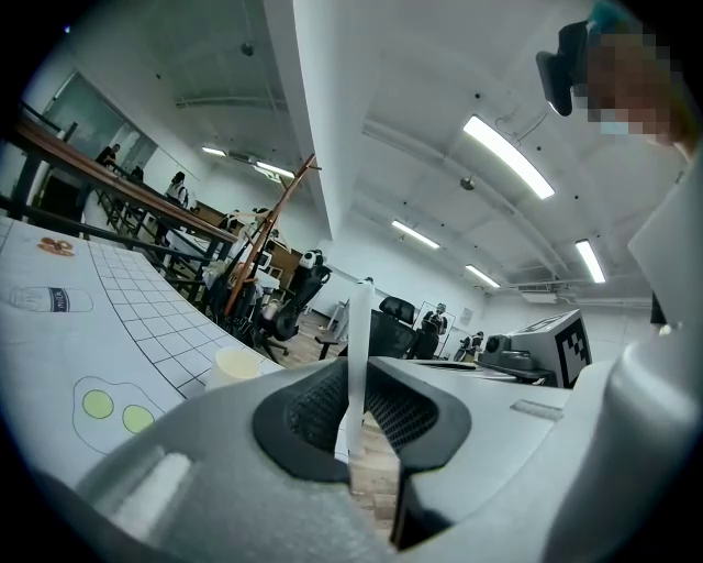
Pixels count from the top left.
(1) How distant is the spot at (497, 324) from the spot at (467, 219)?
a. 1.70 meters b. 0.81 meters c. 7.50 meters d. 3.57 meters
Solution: d. 3.57 meters
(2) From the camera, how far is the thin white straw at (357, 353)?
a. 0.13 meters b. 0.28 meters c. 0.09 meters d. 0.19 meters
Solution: c. 0.09 meters
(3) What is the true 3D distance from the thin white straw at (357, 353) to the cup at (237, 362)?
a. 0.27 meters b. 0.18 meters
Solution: a. 0.27 meters
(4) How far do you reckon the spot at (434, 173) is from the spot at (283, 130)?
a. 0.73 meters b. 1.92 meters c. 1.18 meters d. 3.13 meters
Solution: d. 3.13 meters
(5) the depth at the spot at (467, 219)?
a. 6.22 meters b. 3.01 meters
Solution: b. 3.01 meters
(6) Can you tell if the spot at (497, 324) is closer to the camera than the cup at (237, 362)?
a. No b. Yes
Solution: a. No
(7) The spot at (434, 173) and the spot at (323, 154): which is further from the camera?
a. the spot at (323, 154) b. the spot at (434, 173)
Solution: b. the spot at (434, 173)
